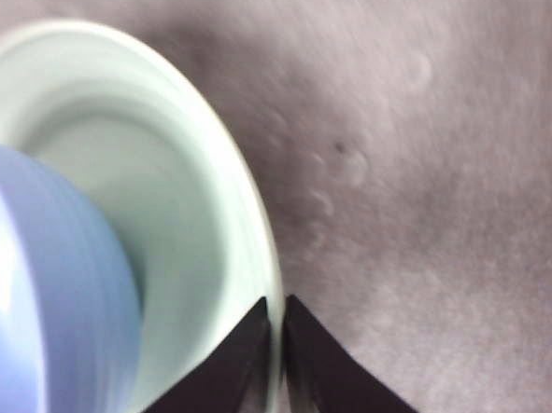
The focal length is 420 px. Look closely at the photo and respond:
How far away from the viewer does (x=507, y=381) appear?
0.151 meters

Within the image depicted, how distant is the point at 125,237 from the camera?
0.159 meters

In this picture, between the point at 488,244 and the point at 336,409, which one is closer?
the point at 336,409

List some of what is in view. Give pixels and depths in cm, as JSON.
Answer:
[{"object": "bowl", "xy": [46, 295], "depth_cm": 11.6}]

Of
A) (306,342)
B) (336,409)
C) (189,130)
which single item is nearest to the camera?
(336,409)

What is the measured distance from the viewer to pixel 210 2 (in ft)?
0.655

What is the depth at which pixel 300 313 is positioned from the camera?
0.108m

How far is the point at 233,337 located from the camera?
9.6 cm

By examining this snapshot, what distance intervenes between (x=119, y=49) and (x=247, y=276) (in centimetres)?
9.1

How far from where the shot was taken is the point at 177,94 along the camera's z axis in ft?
0.489

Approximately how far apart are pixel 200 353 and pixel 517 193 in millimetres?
128

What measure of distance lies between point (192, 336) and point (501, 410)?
0.113 metres

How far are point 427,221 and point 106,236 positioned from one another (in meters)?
0.120

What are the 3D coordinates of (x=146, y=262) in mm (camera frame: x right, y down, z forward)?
(-48, 21, 154)

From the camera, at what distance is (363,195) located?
17.1 centimetres

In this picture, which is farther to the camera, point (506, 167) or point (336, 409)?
point (506, 167)

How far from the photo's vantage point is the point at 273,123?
0.185 m

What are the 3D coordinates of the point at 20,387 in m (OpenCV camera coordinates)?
(-0.094, 0.067, 0.154)
